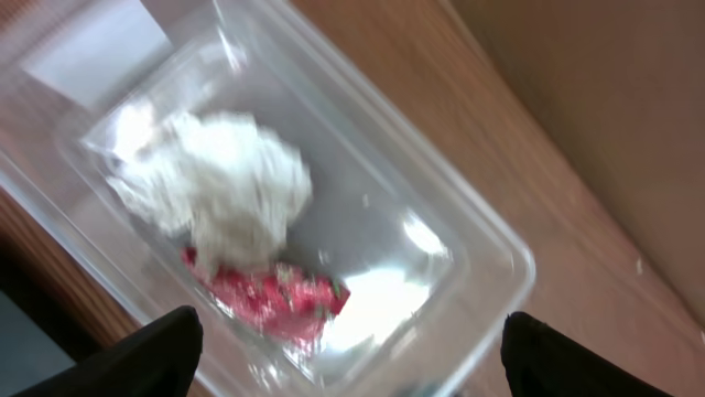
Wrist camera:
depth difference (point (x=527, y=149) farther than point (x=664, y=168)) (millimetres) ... 84
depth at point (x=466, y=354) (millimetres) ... 319
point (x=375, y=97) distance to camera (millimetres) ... 329
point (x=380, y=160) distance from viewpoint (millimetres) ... 323
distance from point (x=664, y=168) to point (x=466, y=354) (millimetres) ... 214
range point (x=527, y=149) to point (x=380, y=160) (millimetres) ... 146
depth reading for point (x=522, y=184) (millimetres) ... 341
